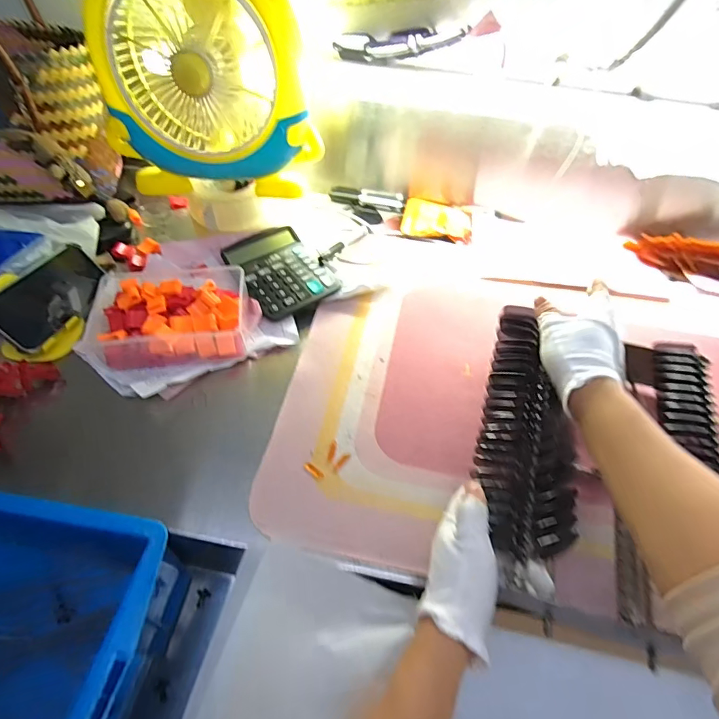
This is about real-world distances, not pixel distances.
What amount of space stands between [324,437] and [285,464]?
0.171 ft

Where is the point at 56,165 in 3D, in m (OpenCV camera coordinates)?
(-0.432, -0.277, 0.632)

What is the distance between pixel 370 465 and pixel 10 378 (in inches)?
16.59

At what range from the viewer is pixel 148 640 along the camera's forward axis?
0.481 m

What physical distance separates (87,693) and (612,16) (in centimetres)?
88.3

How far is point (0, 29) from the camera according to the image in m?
0.644

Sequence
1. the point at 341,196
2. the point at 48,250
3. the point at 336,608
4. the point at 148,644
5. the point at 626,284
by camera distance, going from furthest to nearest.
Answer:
the point at 341,196, the point at 626,284, the point at 48,250, the point at 148,644, the point at 336,608

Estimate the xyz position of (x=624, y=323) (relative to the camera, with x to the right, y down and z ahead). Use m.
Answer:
(0.392, -0.053, 0.656)

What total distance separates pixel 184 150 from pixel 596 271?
0.630 metres

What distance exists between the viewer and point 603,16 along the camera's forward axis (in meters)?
0.545

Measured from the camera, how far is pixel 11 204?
0.701 metres

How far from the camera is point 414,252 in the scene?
0.699 m

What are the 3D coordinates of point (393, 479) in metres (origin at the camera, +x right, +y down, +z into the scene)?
(0.036, 0.126, 0.468)

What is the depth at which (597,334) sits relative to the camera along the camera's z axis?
0.422 meters

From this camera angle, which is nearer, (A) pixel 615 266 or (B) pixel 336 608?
(B) pixel 336 608

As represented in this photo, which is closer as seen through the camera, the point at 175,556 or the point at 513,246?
the point at 175,556

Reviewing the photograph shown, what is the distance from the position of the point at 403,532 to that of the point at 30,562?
1.512 ft

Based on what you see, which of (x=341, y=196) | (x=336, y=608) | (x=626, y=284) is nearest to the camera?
(x=336, y=608)

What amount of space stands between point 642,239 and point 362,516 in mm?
652

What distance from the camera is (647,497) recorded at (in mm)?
309

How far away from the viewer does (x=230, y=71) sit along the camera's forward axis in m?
0.566

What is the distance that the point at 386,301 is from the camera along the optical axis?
0.620 m

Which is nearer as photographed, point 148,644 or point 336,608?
point 336,608
